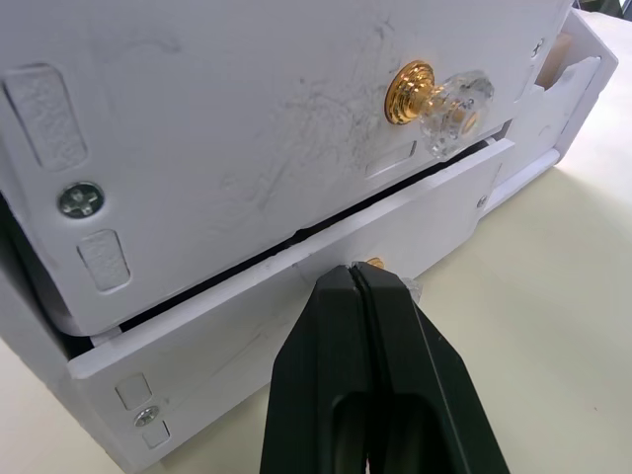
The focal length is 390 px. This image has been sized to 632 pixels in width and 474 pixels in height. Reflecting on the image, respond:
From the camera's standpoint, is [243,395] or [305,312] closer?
[305,312]

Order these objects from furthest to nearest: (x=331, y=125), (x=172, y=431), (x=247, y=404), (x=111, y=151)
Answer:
1. (x=247, y=404)
2. (x=172, y=431)
3. (x=331, y=125)
4. (x=111, y=151)

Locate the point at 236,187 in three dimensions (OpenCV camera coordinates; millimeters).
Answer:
(-14, -8, 66)

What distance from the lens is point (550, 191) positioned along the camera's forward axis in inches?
8.81

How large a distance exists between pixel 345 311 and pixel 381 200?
1.49 inches

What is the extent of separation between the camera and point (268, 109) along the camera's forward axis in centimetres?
6.2

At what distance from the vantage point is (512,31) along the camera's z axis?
0.097 metres

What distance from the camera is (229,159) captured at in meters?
0.062

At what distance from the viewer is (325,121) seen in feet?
0.234

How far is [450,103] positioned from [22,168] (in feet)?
0.230

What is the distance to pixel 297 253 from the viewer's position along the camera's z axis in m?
0.088

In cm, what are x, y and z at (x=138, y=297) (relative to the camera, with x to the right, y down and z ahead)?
(-3.0, 1.1, 6.6)

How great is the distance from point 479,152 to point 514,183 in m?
0.092

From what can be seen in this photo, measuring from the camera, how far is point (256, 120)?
6.2 cm

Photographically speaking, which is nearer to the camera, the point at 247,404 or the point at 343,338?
the point at 343,338

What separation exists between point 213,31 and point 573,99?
0.729 feet

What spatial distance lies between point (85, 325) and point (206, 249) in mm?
23

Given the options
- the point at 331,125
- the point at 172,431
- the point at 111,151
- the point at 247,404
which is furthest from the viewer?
the point at 247,404

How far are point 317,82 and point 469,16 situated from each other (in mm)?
42

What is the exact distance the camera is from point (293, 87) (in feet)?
0.206

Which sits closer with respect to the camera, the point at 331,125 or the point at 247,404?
the point at 331,125

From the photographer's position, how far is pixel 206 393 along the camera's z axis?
94 millimetres

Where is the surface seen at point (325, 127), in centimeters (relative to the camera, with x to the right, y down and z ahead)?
(0.2, -2.0, 7.2)
